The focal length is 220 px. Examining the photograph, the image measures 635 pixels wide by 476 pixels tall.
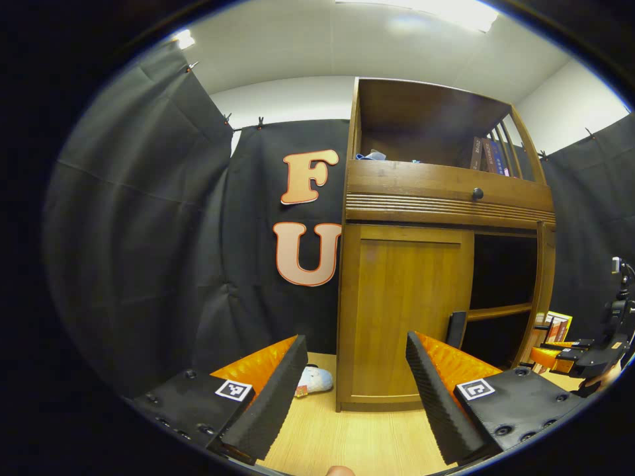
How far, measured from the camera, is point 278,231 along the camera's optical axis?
3.251 feet

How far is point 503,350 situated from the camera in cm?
41.2

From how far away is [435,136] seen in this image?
764mm

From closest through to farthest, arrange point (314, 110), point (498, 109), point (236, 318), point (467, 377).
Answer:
point (467, 377), point (498, 109), point (236, 318), point (314, 110)

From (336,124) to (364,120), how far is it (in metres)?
0.311

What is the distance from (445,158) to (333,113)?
74.4 cm

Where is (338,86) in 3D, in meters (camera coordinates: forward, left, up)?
(1.120, -0.081, 1.198)

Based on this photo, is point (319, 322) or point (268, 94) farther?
point (268, 94)

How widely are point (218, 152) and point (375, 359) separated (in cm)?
120.7

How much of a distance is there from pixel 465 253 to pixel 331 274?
0.642 metres

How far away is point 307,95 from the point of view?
1.141 m

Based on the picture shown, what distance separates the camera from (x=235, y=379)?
78 millimetres

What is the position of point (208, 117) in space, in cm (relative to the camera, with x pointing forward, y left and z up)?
(82.5, 60.4, 69.7)

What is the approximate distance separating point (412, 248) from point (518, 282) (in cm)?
45.4

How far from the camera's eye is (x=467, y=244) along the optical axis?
0.359 metres

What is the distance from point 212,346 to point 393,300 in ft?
2.824

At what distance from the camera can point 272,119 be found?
116.0cm

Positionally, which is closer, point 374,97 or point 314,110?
point 374,97

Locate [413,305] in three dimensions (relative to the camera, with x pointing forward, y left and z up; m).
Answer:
(0.375, -0.190, -0.157)

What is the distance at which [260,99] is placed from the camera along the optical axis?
1.189m

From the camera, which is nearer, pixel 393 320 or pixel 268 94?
pixel 393 320

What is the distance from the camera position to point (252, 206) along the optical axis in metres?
1.046

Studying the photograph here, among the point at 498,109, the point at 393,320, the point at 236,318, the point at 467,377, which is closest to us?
the point at 467,377
